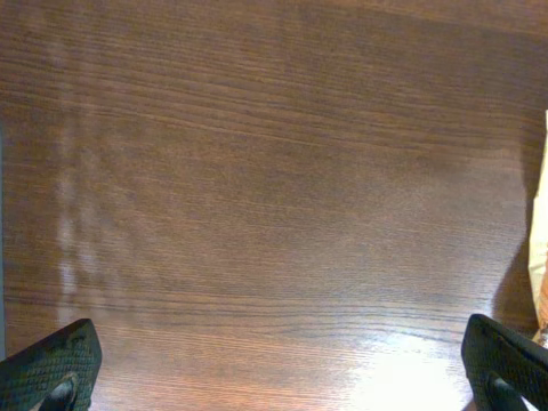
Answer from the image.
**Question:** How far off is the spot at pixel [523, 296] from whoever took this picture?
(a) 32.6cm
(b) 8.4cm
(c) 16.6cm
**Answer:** (a) 32.6cm

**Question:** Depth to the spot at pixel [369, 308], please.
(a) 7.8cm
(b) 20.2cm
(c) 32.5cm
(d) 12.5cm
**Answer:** (c) 32.5cm

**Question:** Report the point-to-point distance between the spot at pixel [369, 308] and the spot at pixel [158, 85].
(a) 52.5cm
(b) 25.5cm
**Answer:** (b) 25.5cm

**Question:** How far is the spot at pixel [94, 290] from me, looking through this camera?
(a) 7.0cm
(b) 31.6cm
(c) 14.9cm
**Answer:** (b) 31.6cm

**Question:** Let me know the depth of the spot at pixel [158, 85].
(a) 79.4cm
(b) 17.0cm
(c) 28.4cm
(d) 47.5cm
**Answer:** (c) 28.4cm

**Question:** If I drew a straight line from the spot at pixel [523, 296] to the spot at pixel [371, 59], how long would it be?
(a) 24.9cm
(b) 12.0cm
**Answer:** (a) 24.9cm

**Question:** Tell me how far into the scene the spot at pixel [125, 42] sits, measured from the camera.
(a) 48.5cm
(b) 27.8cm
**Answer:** (b) 27.8cm

